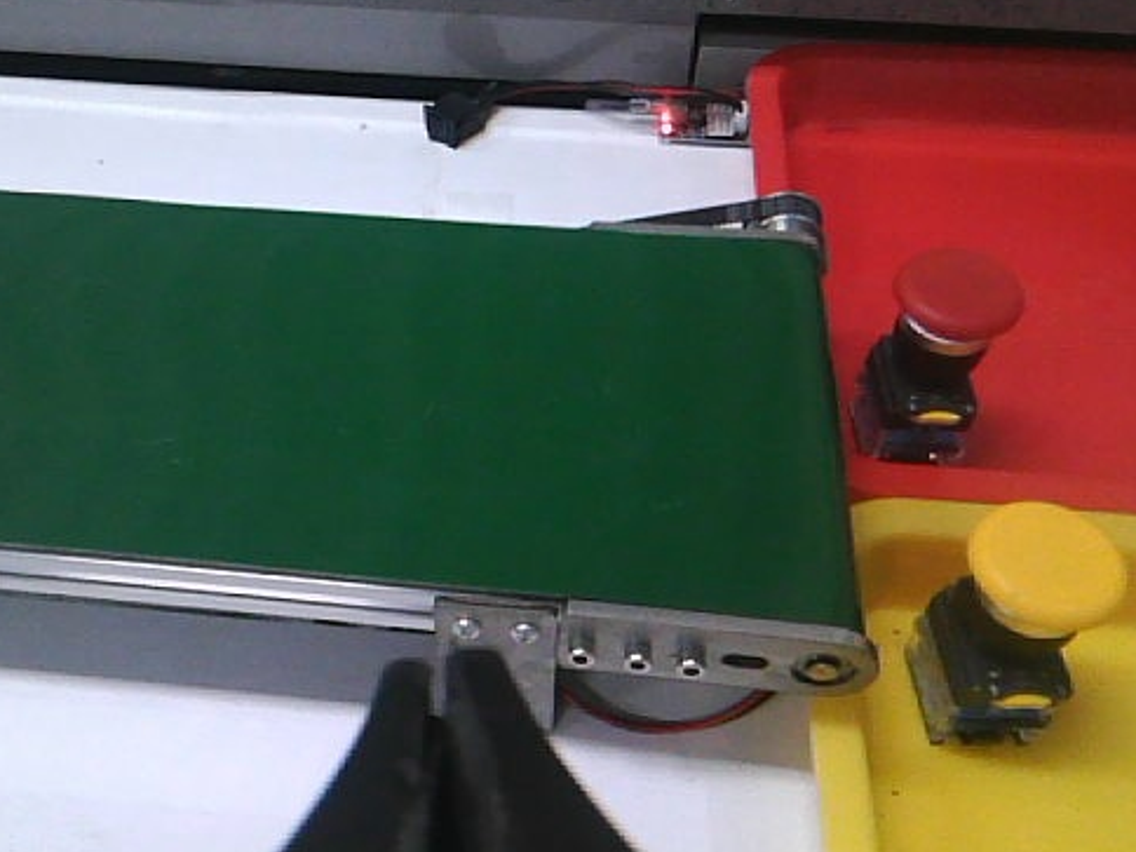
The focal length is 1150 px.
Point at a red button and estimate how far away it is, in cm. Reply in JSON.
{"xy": [947, 327], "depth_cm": 34.6}
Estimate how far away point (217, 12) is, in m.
0.538
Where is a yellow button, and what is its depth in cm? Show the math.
Pixel: (1029, 602)
Endpoints: (1047, 505), (1047, 637)
Size in the image = 637 - 505 = 132 px
Physical size: about 3.5 cm
Depth = focal length * physical size / size in the image = 1150 * 3.5 / 132 = 30.5 cm
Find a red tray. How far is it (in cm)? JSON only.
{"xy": [1076, 156], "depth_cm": 50.4}
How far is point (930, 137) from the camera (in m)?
0.512
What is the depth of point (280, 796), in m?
0.338
